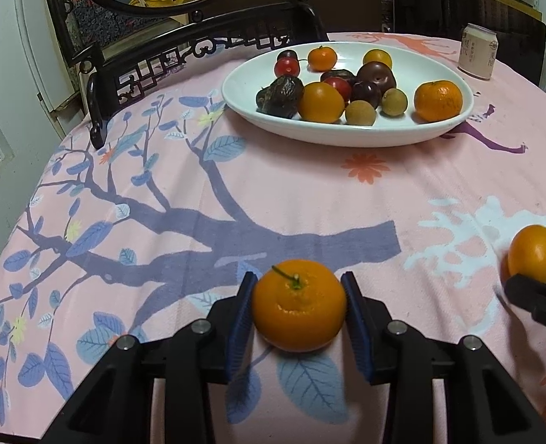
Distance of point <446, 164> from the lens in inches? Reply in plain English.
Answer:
Close to 6.4 inches.
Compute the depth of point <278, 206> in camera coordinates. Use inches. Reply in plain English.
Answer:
Roughly 6.4 inches from the viewpoint.
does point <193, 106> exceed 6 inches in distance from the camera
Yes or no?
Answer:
Yes
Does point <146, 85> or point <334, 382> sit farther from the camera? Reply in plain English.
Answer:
Point <146, 85> is the more distant one.
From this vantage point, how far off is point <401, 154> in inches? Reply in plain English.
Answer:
About 6.9 inches from the camera.
